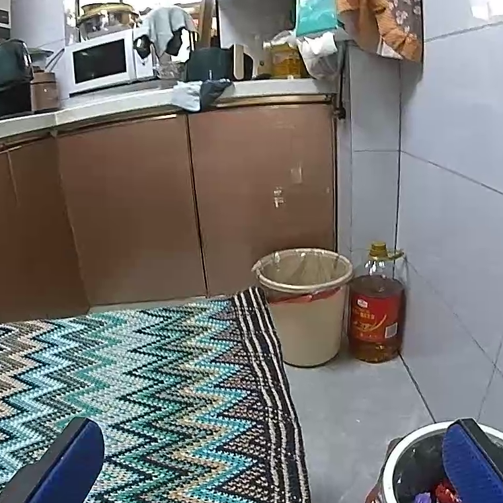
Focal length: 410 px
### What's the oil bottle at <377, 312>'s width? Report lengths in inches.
6.3 inches

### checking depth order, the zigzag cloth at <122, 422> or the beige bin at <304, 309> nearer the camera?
the zigzag cloth

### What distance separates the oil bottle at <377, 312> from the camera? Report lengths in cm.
113.0 centimetres

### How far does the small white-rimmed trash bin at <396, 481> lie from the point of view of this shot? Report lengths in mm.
553 millimetres

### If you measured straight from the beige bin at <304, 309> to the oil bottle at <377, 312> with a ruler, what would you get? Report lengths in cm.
21.5 centimetres

